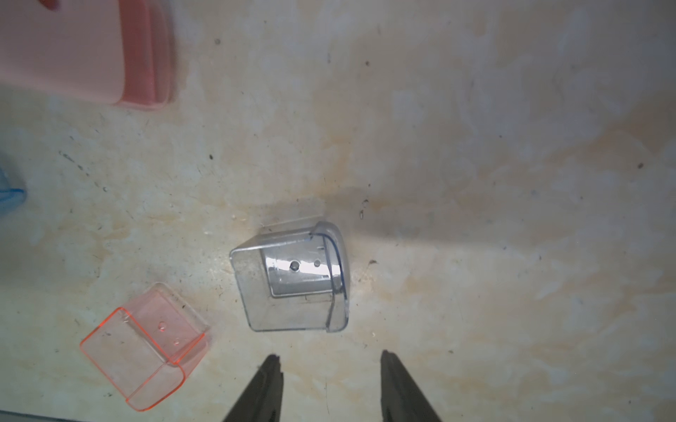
- Tell me if pixel (226, 291) is farther away than pixel (55, 59). Write 1 for yes and 0 for no.
- 1
- Could you estimate how far pixel (345, 399) is from the camera? Measure in centimetres. Round it.
- 19 cm
- So how much further back is pixel (69, 147) than pixel (532, 22), then? Measure in centimetres. Round it.
- 3 cm
